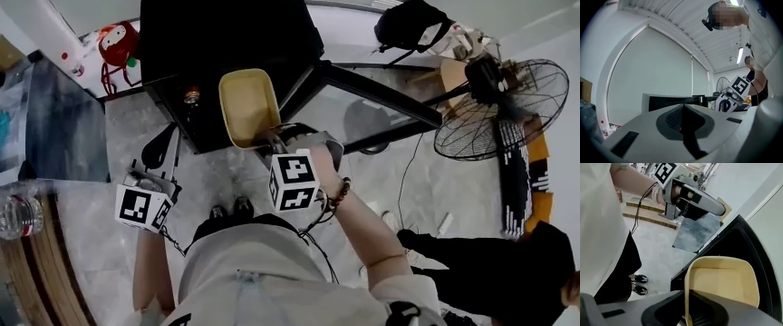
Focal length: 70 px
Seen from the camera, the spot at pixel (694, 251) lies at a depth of 1.36 m.
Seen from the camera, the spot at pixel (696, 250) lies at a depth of 1.33 m.
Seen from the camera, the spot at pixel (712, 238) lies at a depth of 1.05 m.
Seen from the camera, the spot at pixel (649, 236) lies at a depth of 1.32 m.
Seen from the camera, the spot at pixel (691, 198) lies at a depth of 0.15 m.
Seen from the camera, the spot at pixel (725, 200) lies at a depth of 0.95 m.
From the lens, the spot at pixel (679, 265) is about 1.13 m away.
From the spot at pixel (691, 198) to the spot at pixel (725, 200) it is 1.22 m.
